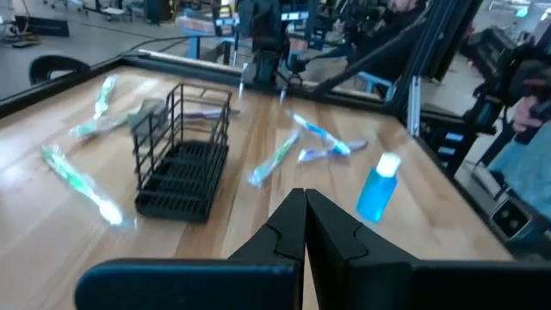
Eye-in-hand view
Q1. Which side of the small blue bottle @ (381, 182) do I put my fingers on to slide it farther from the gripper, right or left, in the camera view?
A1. Left

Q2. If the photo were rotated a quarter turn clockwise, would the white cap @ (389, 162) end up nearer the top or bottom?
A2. Bottom

